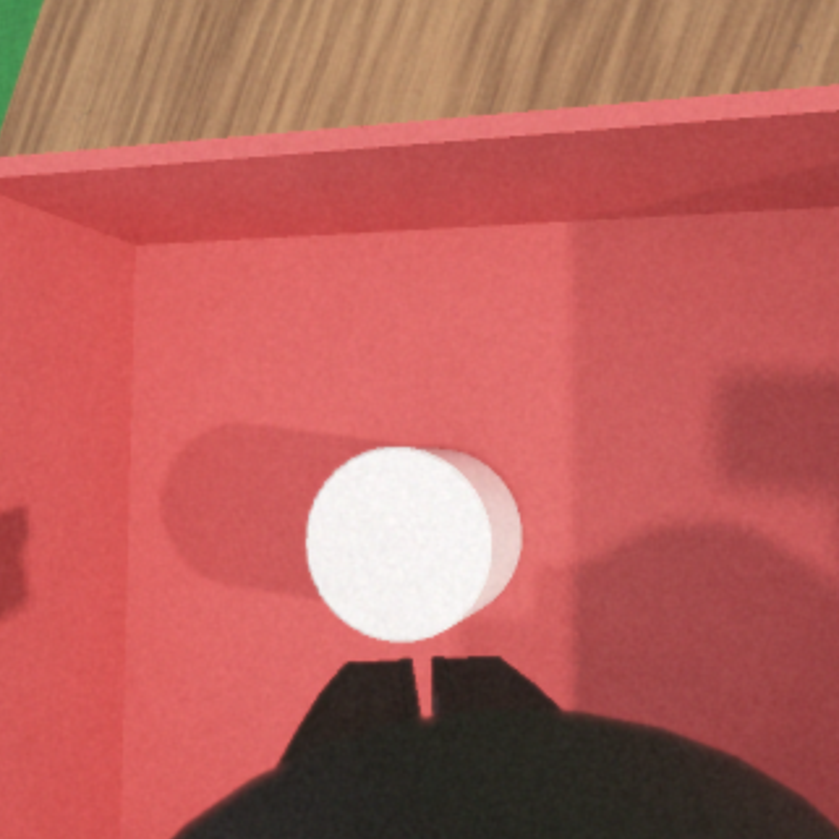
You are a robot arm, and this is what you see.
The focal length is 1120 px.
Which way and how far, horizontally and vertically, to line the fingers up with the bin at pixel <691, 427>? Report lengths in inches. Right by 2.9 inches; up by 0.0 inches
Would the bin at pixel <691, 427> remain out ahead of the end effector after it moves 2 inches forward? Return a boolean. True
Per the end effector's camera, does it need to go up or down to point at the surface at <202, 733>? Down
Is the gripper more to the left than the surface at <707, 299> is? Return a boolean. True
How far laterally do the gripper fingers have to travel to be aligned with the surface at <202, 733>? Report lengths in inches. Left by 1.8 inches
What distance is the cylinder at pixel <411, 542> from the robot's fingertips? Report lengths in inches. 3.9 inches
